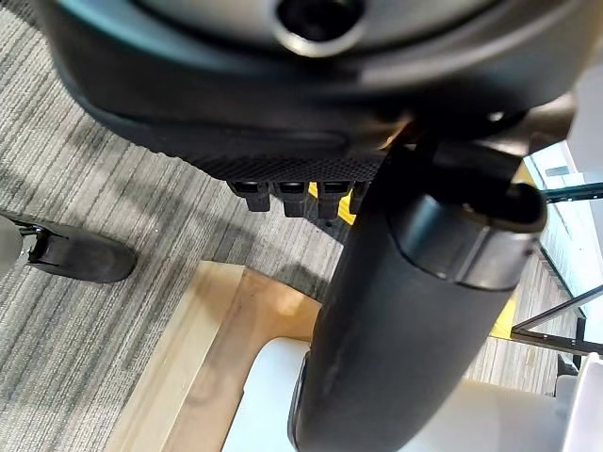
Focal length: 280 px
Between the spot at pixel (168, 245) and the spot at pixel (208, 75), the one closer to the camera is the spot at pixel (208, 75).
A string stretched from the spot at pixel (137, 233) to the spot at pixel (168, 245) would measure 50 millimeters.
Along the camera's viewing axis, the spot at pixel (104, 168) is 453 millimeters out.
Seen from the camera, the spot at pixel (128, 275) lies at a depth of 460 millimeters.
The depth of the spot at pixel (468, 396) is 185 millimeters.
